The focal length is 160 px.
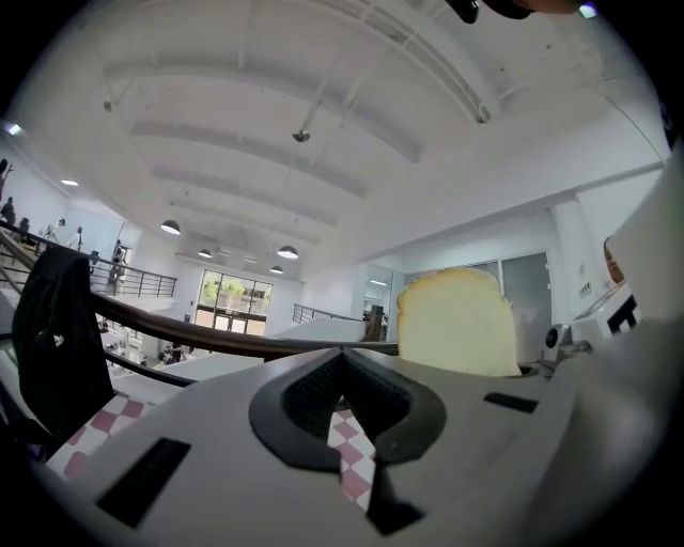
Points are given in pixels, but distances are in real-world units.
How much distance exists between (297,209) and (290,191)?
592 mm

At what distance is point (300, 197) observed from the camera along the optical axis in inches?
147.78

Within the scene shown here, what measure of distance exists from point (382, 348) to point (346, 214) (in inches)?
153.60

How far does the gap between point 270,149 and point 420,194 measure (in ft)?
9.115

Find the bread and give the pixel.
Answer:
(459, 324)

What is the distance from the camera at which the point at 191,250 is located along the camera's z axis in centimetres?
531.3

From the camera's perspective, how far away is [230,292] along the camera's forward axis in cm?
600.6

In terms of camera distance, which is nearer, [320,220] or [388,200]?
[388,200]

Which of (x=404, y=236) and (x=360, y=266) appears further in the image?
(x=360, y=266)

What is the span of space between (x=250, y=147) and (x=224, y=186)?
5.286 feet

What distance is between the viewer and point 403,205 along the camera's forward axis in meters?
2.333

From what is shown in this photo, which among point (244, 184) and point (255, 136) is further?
point (244, 184)

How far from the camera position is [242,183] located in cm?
334.2

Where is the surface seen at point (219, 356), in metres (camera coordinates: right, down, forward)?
(-1.407, 0.974, 1.476)

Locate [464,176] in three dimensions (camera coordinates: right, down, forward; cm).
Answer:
(143.8, -112.0, 145.6)

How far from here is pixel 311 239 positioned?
534.9cm

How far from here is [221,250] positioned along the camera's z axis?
5.589 meters

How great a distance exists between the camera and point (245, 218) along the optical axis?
14.719 ft
